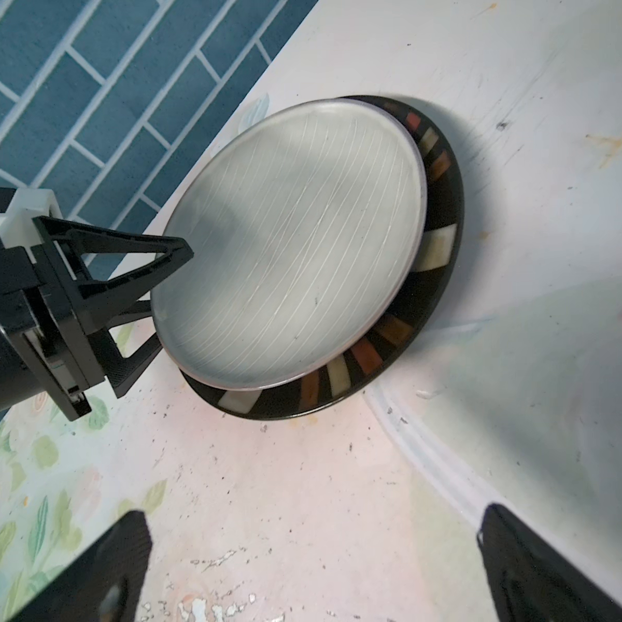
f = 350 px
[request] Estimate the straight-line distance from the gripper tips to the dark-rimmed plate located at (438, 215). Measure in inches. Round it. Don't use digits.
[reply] six inches
